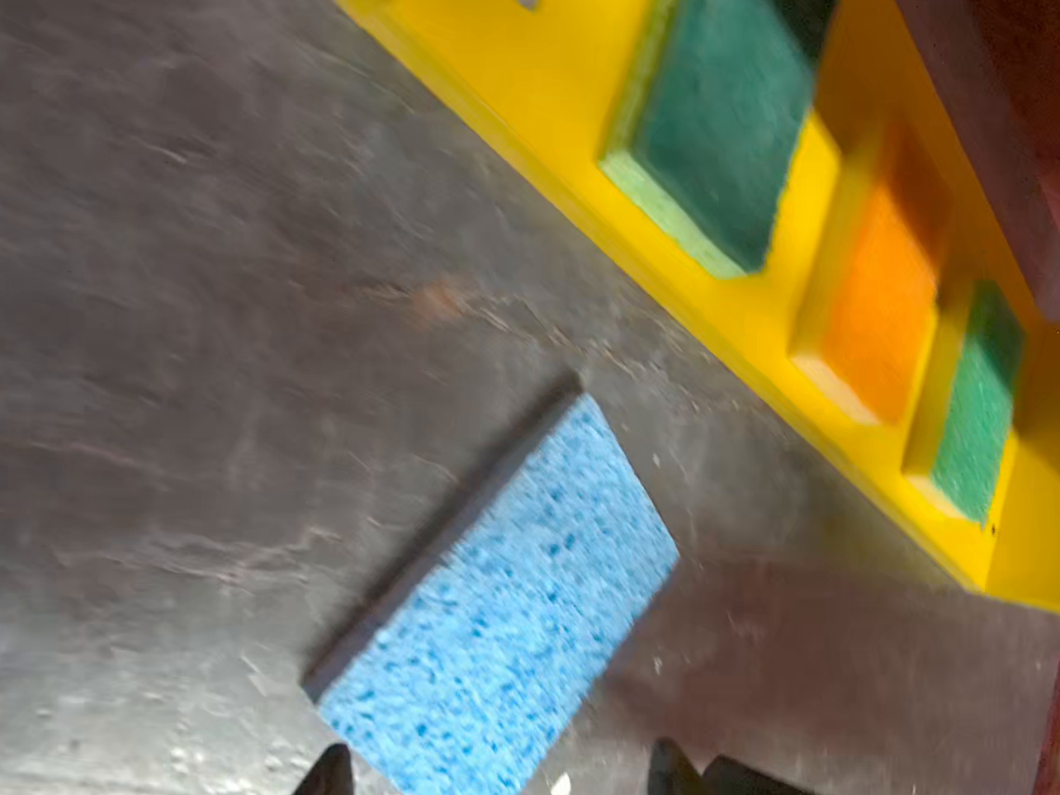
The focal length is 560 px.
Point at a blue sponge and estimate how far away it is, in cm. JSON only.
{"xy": [454, 700], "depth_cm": 16.6}
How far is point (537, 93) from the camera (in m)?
0.168
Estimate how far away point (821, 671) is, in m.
0.302
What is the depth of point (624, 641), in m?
0.220
